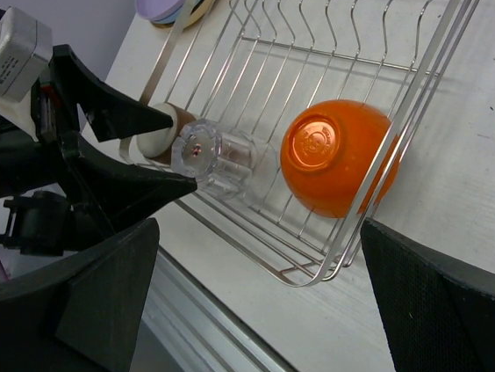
Question: If the orange bowl @ (330, 144) were pushed sideways toward the image's middle, would it go left or right? Answer in JSON.
Answer: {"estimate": "left"}

Question: Scanning this image right to left, as in Arabic, would you reach the orange bowl @ (330, 144) after or before the centre? Answer in JSON.
Answer: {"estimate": "before"}

